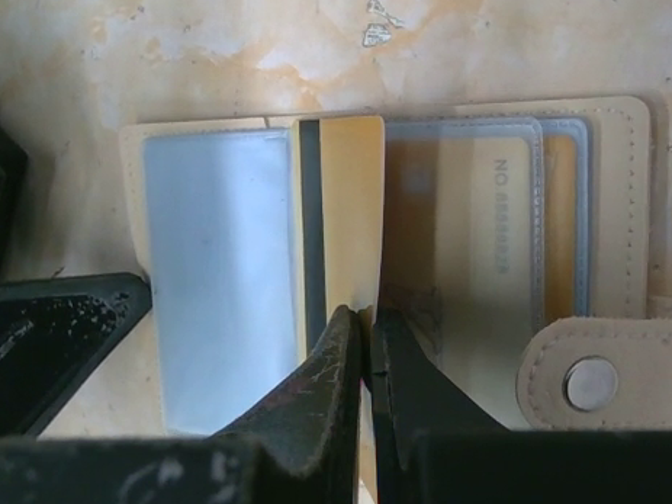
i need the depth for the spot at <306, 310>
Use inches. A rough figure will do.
~7in
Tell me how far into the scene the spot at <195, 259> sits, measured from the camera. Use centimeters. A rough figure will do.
~20cm
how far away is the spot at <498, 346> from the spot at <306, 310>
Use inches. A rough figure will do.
~2in
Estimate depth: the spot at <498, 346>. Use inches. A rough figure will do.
~6in
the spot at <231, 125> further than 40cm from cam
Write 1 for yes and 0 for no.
0
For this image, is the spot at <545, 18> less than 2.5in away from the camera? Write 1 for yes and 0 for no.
0
